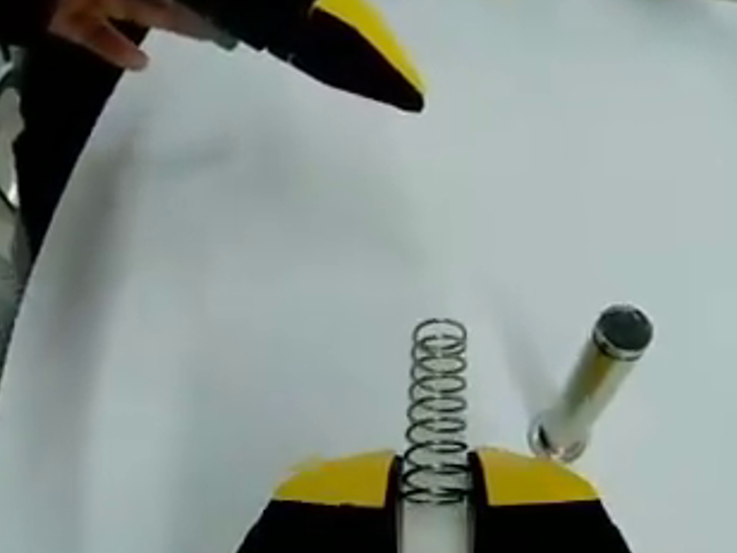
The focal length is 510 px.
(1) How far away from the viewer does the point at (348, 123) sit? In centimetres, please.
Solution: About 23.6 cm.
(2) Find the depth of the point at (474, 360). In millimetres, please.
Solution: About 151 mm.
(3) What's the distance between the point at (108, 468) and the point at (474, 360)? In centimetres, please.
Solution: About 11.7 cm.
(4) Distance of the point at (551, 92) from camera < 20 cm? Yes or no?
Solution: No.
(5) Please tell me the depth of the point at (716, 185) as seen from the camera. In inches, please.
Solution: About 7.7 in.
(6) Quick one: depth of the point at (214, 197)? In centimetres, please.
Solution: About 20.6 cm.
